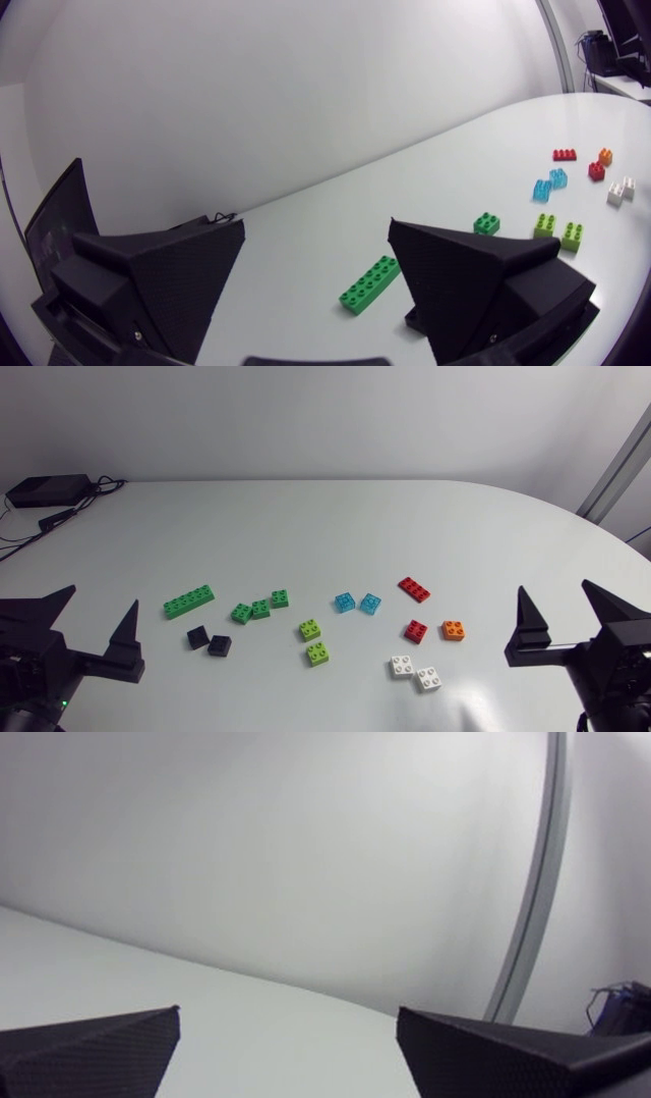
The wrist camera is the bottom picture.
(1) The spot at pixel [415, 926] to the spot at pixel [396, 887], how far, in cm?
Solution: 11.0 cm
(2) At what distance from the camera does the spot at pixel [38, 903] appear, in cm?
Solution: 66.7 cm
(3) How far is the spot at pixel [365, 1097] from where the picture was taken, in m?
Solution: 0.422 m
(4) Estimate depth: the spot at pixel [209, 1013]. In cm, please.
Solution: 53.8 cm
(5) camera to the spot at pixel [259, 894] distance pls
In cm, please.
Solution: 77.6 cm
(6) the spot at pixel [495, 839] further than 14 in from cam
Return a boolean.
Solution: true
